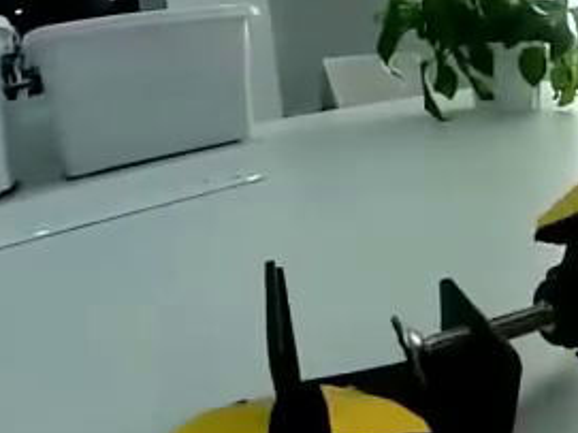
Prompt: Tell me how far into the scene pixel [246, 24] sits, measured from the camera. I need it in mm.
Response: about 733 mm

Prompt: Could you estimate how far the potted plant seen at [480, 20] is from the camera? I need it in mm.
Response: about 644 mm

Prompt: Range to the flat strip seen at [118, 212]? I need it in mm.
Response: about 428 mm

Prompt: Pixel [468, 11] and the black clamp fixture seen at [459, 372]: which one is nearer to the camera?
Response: the black clamp fixture seen at [459, 372]

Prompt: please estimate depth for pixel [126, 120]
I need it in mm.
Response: about 682 mm

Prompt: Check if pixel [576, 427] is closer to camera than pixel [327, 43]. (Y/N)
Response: Y

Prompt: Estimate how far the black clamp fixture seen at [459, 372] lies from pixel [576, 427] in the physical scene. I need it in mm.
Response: about 48 mm

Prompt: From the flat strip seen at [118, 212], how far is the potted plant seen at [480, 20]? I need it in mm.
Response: about 619 mm

